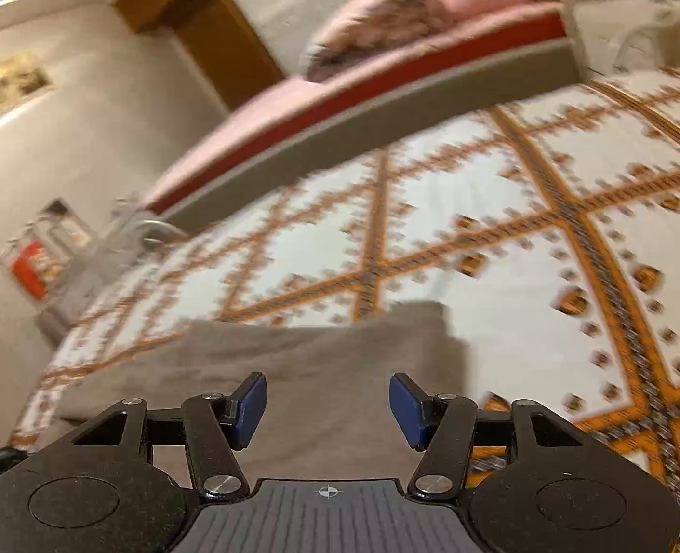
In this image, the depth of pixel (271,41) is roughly 322.9 cm.
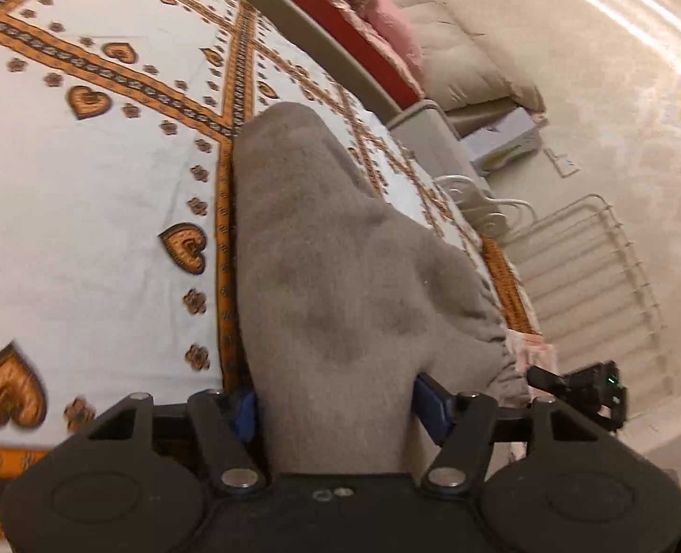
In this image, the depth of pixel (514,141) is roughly 123.2 cm.
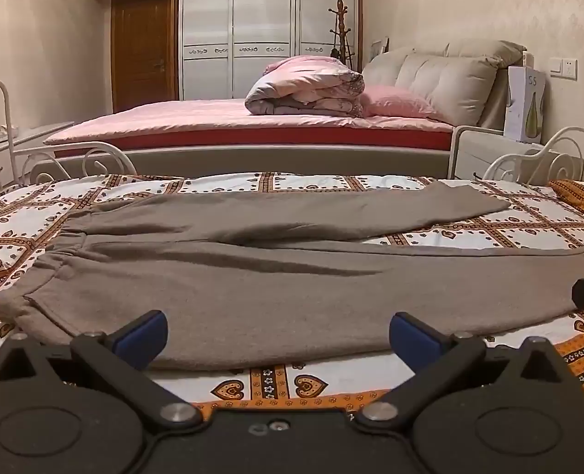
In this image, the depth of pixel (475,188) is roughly 79.3 cm.
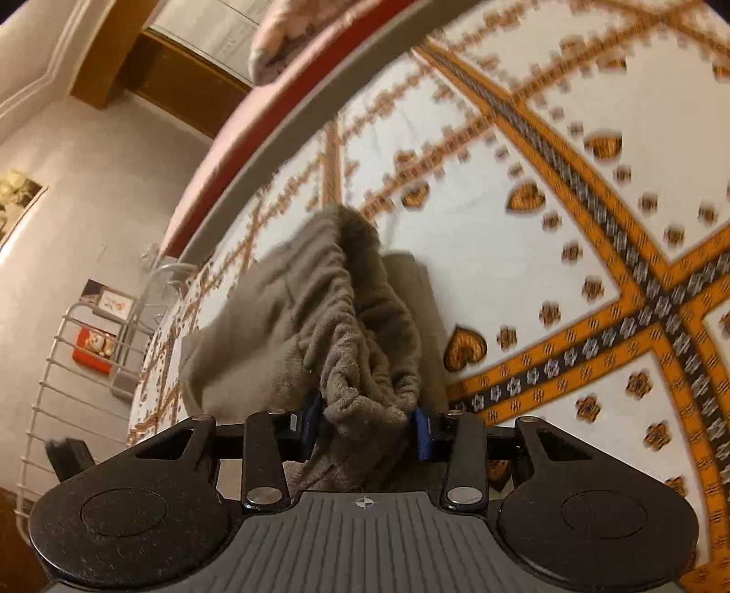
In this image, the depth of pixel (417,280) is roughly 21.0 cm.
